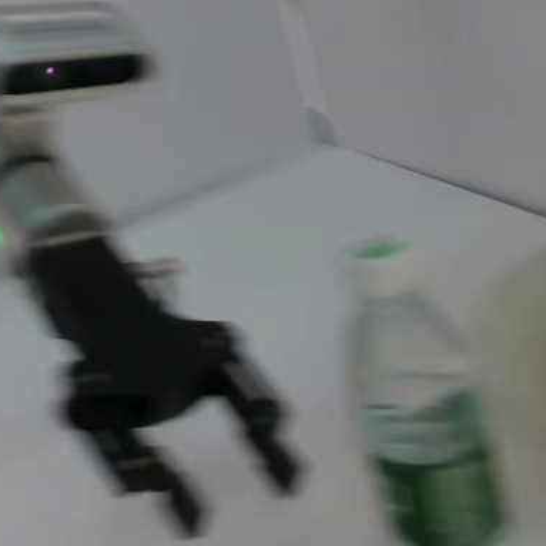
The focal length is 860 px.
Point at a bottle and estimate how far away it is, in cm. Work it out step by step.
Pixel: (419, 416)
Endpoints: (357, 411), (472, 382)
Size in pixels = sqrt((472 - 357)^2 + (411 - 382)^2) = 119 px
True size: about 5.6 cm
Distance from the camera = focal length * true size / size in pixels = 860 * 5.6 / 119 = 40.5 cm
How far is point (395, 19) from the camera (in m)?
0.75
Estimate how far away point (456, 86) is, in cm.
71.5
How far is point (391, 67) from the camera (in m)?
0.78
